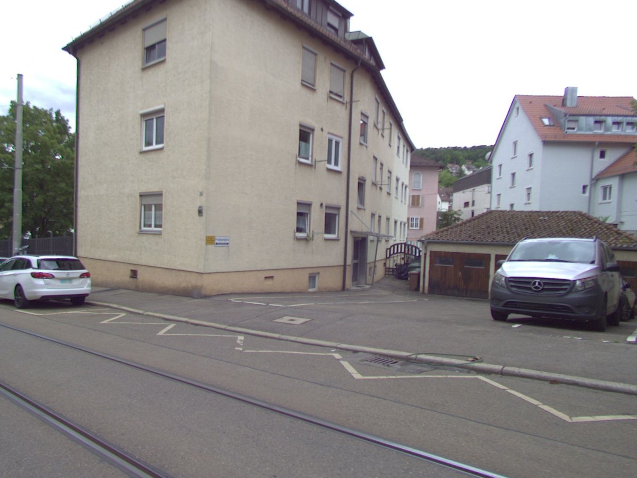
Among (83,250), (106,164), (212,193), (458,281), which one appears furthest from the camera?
(458,281)

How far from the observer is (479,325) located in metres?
8.19

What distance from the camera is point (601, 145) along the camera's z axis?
122 ft

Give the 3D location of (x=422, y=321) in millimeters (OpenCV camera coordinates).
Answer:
(2009, 1564, 8744)

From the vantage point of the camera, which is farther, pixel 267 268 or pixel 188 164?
pixel 267 268

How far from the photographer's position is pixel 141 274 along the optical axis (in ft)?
48.0

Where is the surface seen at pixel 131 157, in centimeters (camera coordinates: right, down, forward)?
(-668, -285, 1509)

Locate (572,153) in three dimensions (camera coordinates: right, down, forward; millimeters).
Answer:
(20159, -6640, 37243)

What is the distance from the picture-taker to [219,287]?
1321cm

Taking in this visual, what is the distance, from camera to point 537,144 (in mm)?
37998

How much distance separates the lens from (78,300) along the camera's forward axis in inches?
484

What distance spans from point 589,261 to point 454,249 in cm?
1205

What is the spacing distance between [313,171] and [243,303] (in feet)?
23.2

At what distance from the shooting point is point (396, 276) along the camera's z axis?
1050 inches

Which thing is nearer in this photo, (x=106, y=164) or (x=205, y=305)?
(x=205, y=305)

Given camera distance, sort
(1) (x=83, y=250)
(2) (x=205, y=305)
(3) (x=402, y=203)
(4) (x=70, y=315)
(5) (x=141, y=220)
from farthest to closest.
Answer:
1. (3) (x=402, y=203)
2. (1) (x=83, y=250)
3. (5) (x=141, y=220)
4. (2) (x=205, y=305)
5. (4) (x=70, y=315)

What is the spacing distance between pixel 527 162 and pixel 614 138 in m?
6.09

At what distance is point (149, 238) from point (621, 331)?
1284 cm

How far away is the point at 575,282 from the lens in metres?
8.23

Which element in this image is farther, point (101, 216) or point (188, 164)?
point (101, 216)

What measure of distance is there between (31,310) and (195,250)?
466 centimetres

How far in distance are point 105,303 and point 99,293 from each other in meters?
3.22

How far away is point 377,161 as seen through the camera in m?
23.2
